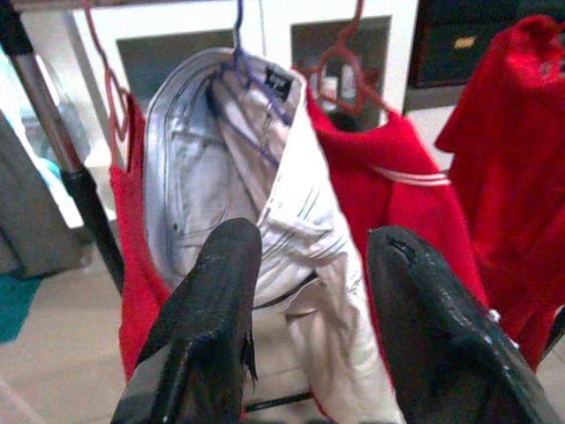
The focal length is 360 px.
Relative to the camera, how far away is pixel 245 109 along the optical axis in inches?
13.83

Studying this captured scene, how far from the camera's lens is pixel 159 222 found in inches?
13.46

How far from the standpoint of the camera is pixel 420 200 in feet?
1.05

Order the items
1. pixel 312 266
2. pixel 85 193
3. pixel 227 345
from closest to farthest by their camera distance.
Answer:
pixel 227 345, pixel 312 266, pixel 85 193

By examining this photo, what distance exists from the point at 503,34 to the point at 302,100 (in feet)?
1.21

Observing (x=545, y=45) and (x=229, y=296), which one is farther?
(x=545, y=45)

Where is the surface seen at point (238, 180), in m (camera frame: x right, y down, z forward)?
(-0.052, -0.035, 0.404)

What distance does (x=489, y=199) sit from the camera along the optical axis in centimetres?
54.4

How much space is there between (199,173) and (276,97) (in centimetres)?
11.9

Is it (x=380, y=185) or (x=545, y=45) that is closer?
(x=380, y=185)

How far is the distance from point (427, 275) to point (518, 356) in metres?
0.02

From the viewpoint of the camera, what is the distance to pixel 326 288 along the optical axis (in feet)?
1.09

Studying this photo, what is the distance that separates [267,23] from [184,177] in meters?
0.62

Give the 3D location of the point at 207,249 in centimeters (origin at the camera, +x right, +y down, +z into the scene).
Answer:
(-1.8, 0.9, 8.2)

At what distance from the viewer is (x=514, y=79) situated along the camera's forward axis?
0.47 m

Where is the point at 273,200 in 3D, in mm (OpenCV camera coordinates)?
(-8, -8, 241)

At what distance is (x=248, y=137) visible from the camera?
0.36 meters

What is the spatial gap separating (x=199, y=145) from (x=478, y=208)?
0.44 meters

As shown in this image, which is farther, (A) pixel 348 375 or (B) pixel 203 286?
(A) pixel 348 375

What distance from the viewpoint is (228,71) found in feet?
1.14

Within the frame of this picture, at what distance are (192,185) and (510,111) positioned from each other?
44.0 centimetres

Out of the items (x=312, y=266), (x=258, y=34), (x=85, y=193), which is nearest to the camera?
(x=312, y=266)

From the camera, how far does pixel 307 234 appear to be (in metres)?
0.26
